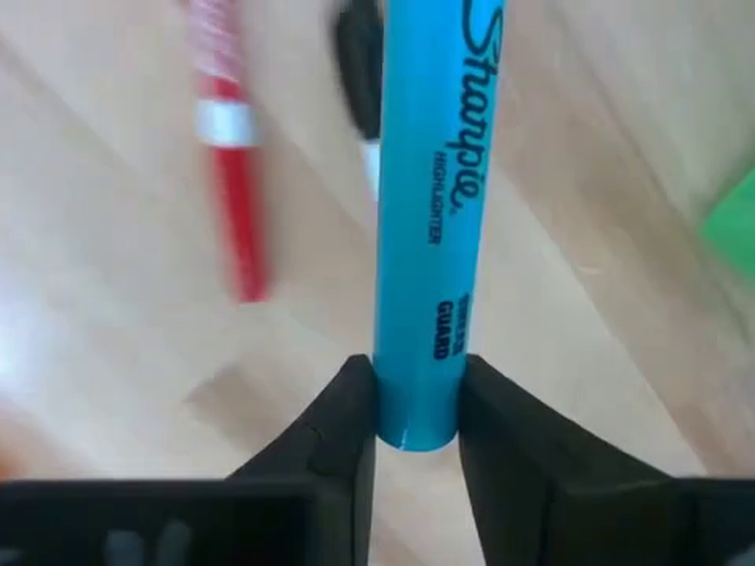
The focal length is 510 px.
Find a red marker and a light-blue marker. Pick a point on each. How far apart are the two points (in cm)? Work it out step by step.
Red marker: pixel (224, 112), depth ≈ 14.1 cm
Light-blue marker: pixel (444, 32), depth ≈ 7.1 cm
Difference across the image ≈ 5.2 cm
Depth difference = 14.1 - 7.1 = 7.0 cm
Total distance = sqrt(difference across the image^2 + depth difference^2) = sqrt(5.2^2 + 7.0^2) = 8.7 cm
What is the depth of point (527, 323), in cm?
16.5
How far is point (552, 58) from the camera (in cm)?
13.7
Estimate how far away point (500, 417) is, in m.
0.076
